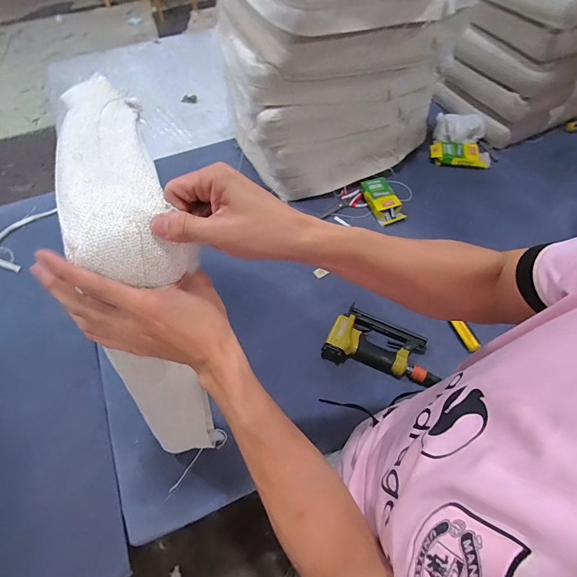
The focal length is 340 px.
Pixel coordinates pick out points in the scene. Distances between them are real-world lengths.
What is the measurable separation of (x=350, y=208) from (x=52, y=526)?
0.95 metres

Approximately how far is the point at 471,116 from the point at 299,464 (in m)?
1.22

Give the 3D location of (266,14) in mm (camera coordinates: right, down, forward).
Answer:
(-42, -524, 654)

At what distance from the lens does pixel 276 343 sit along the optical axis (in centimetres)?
72.4

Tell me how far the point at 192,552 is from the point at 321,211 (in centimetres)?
118.9

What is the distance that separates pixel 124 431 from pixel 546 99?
1.41 meters

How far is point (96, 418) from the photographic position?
2.447ft

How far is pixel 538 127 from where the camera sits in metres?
1.09

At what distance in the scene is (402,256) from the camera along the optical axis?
1.049ft

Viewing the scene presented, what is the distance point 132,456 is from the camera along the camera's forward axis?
64.3 centimetres

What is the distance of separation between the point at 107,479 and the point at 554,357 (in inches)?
30.26

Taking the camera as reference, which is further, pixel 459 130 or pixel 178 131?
pixel 178 131

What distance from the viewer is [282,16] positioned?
2.056 feet

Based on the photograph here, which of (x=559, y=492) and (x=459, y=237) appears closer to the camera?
(x=559, y=492)

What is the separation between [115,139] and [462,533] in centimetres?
44.5

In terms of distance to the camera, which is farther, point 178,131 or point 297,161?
point 178,131

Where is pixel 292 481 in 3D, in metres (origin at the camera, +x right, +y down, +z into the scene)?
(0.003, 0.172, 0.304)

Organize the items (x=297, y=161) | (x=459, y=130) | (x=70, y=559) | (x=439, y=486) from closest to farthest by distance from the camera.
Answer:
(x=439, y=486)
(x=70, y=559)
(x=297, y=161)
(x=459, y=130)

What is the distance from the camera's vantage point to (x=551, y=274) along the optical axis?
0.924 ft

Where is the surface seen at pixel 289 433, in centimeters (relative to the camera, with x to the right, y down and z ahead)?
(0.1, 13.7, 32.3)

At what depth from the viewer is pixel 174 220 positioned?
26.6 cm

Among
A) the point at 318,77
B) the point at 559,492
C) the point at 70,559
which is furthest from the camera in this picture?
the point at 318,77

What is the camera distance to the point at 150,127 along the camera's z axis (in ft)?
4.53
